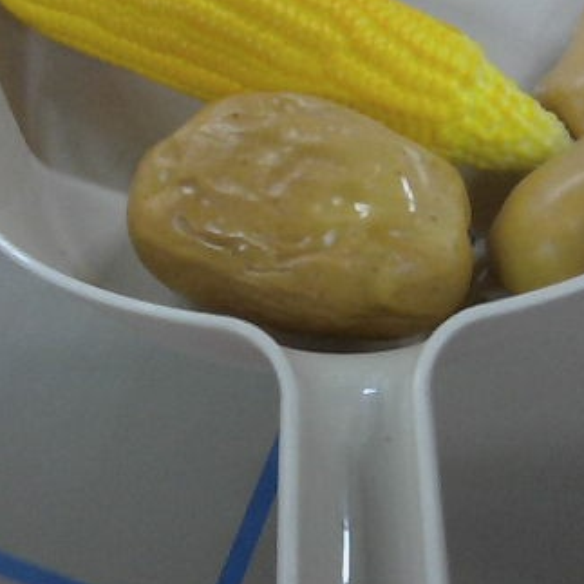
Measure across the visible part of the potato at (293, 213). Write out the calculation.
Actual span ~ 8.0 cm
Edges: (140, 164), (470, 271)
Span in the image = sqrt((470 - 140)**2 + (271 - 164)**2) = 347 px
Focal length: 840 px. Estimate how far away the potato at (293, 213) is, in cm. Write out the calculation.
Distance = focal length * actual span / span in the image = 840 * 8.0 / 347 = 19.4 cm
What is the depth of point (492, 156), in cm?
20.2
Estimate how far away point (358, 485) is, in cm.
15.5
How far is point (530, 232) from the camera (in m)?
0.190
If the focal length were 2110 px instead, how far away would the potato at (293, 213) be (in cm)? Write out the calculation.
Distance = focal length * actual span / span in the image = 2110 * 8.0 / 347 = 48.6 cm
